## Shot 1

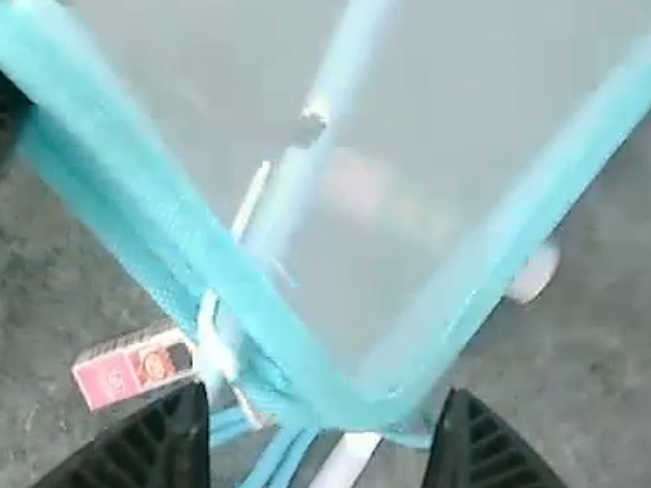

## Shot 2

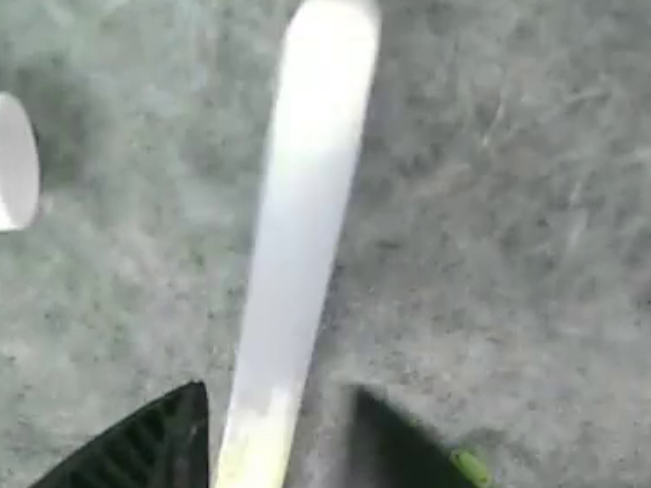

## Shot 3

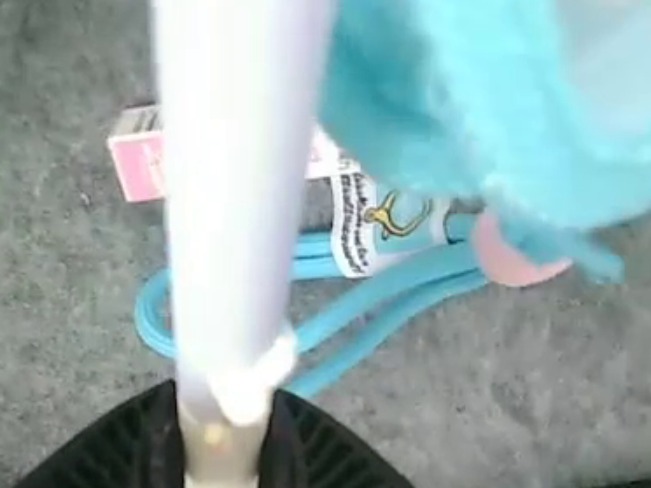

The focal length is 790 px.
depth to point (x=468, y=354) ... 8.2 inches
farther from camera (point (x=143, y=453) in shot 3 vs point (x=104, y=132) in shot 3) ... point (x=104, y=132) in shot 3
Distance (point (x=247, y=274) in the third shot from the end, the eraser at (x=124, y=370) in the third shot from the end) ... 4.0 inches
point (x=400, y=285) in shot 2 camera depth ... 5.4 inches
